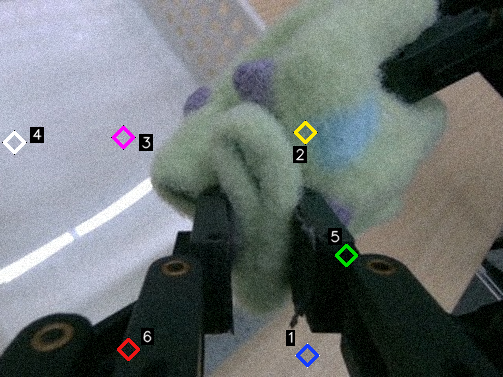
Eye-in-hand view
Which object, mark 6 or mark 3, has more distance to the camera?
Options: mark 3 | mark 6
mark 3
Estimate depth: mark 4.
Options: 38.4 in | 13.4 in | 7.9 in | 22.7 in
7.9 in
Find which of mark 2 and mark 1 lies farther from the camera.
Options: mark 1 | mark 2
mark 1
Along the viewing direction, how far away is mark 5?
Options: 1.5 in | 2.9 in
2.9 in
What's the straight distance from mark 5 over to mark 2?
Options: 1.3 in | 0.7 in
1.3 in
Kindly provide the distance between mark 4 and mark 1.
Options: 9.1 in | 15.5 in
9.1 in
